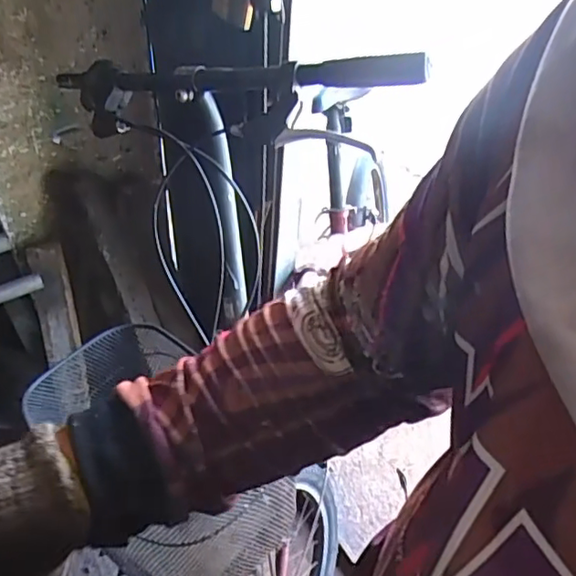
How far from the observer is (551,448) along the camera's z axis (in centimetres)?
20.5

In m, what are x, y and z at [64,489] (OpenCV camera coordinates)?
(-0.120, 0.108, 0.315)

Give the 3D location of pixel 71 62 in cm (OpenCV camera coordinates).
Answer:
(-33.2, -34.6, 86.2)

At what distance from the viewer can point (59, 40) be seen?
0.826m

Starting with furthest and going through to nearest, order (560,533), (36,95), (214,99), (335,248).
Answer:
(335,248)
(36,95)
(214,99)
(560,533)

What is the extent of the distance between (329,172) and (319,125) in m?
0.127

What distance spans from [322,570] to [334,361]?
0.946 meters

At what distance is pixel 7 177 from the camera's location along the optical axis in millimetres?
921

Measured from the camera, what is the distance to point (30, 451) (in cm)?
32.1

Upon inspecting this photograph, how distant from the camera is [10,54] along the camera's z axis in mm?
788

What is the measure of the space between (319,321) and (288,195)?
97.5 cm

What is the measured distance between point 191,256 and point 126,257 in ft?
0.513

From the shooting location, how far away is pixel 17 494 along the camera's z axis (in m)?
0.310

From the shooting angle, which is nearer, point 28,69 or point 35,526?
point 35,526

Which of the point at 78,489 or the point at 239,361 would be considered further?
the point at 239,361

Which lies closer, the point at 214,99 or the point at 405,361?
the point at 405,361

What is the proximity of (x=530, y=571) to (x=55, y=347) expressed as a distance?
3.311ft

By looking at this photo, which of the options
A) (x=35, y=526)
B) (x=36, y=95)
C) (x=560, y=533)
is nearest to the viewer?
(x=560, y=533)

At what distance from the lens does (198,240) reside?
1163 mm

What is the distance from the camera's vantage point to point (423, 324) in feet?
1.016

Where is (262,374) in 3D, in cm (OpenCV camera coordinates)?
(-1.5, 5.2, 35.3)

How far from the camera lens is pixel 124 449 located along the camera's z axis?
13.00 inches

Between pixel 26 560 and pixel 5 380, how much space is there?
3.323ft
